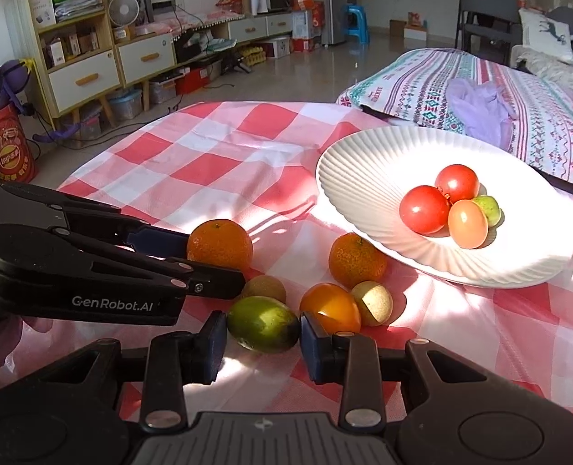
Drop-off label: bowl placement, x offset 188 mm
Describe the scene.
Black gripper parts reach over a table with a red and white checked cloth, where small round orange, green and brownish items are grouped together. A white bowl holding a few more round items sits nearby. Behind the table are drawers, shelves and assorted household things.
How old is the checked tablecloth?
Can't tell from a photo
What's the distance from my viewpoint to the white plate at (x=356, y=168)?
around 27.7 cm
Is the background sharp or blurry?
Slightly blurry
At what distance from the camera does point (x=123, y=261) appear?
around 12.8 cm
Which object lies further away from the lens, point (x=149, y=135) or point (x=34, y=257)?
point (x=149, y=135)
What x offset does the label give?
The label gives an x offset of 188 mm.
